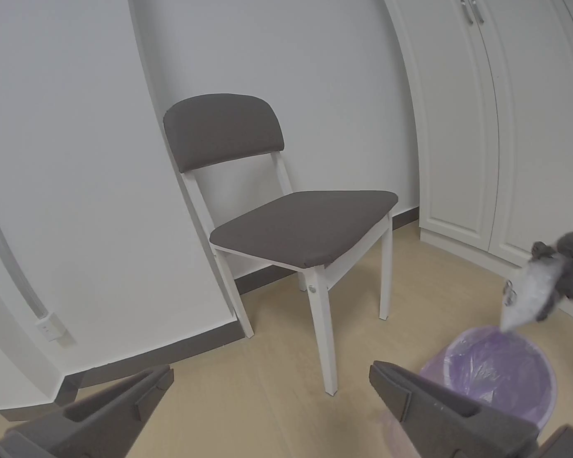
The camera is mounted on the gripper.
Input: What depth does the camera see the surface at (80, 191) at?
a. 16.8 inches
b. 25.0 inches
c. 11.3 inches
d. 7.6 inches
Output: a
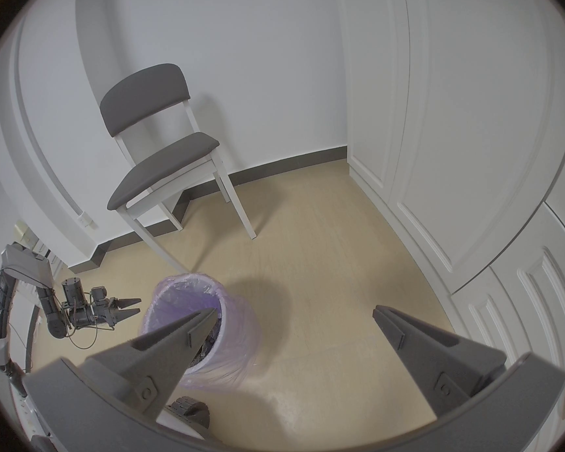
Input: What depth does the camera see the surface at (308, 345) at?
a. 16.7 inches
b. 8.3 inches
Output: a
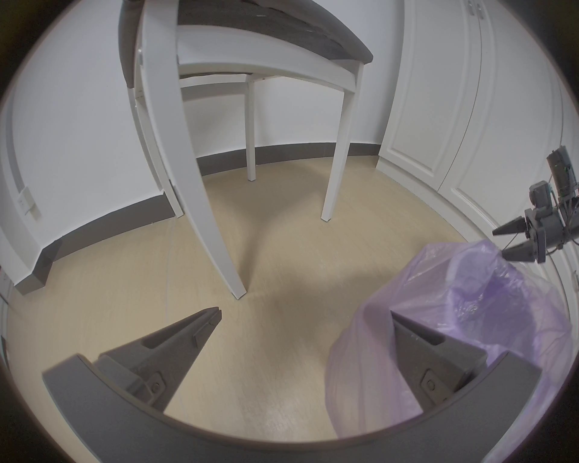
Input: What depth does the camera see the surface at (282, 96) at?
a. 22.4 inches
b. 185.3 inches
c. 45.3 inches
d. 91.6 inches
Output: a
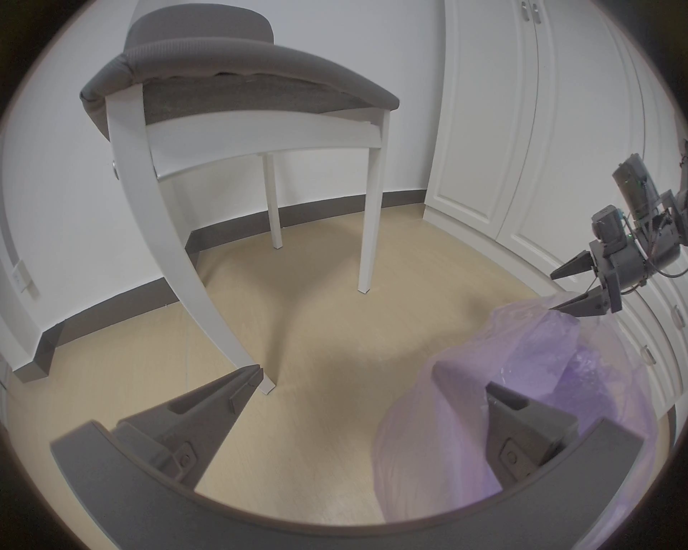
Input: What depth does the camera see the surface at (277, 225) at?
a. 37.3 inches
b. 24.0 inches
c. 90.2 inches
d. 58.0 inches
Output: b
